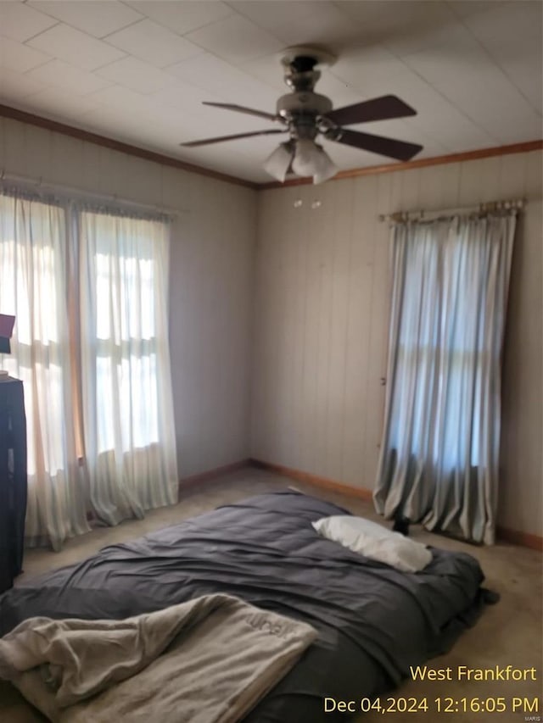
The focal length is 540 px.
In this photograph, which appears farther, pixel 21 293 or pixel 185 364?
pixel 185 364

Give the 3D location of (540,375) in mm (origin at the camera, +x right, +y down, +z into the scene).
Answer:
(1753, 94, 3557)

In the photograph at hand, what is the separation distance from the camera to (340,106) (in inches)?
117

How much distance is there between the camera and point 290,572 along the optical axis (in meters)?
2.53

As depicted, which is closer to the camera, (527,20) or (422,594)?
(527,20)

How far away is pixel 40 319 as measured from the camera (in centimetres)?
336

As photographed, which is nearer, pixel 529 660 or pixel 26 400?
pixel 529 660

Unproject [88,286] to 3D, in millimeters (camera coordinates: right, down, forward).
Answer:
(-1210, -494, 3605)

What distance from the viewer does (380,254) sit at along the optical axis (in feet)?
14.0

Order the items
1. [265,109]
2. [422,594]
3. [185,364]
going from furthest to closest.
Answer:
[185,364], [265,109], [422,594]

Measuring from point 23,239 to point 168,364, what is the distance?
136 cm

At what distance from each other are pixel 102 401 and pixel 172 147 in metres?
1.87

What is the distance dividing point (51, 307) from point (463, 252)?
109 inches

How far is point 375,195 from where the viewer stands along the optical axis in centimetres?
427

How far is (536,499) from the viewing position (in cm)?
362

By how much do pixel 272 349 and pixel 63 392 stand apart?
206 cm

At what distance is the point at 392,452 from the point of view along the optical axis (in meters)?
4.14

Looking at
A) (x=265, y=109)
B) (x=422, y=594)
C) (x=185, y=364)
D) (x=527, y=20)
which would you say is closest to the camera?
(x=527, y=20)

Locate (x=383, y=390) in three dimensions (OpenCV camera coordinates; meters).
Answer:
(0.88, 0.23, 4.32)

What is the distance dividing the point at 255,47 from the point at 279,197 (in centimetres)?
254

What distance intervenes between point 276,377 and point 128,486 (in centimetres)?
171

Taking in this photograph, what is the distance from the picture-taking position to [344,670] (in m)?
1.97

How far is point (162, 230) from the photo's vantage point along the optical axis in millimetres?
4062
